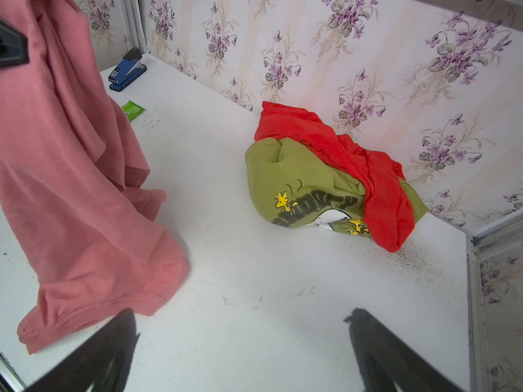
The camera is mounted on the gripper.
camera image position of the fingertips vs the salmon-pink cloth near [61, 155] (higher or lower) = lower
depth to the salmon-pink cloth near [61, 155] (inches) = 6.7
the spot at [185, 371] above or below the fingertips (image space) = below
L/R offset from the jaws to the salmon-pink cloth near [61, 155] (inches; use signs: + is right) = -5.4
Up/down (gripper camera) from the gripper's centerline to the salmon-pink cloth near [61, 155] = up
